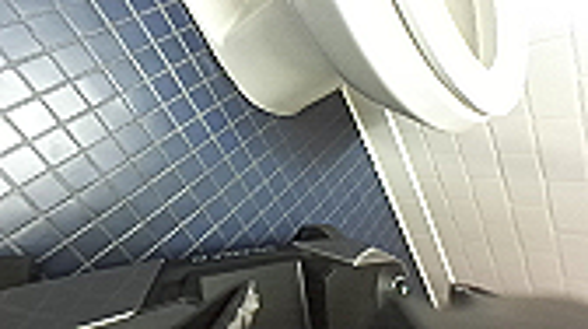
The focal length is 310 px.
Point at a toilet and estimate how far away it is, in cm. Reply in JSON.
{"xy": [428, 54], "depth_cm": 34.4}
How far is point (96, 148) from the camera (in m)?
0.53
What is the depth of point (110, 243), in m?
0.54
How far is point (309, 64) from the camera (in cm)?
57.4
